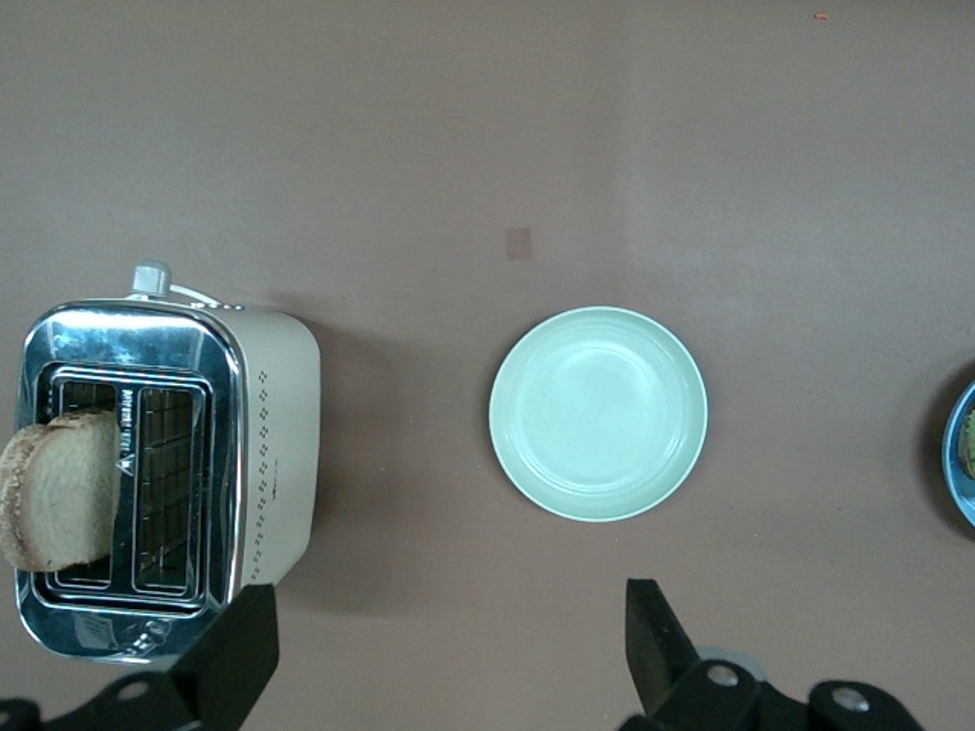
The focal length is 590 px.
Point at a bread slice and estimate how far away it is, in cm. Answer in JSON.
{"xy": [58, 475], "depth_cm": 36.4}
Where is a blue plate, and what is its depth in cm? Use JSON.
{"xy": [597, 410], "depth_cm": 55.4}
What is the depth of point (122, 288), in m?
0.559
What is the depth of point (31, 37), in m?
0.544
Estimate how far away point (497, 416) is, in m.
0.543
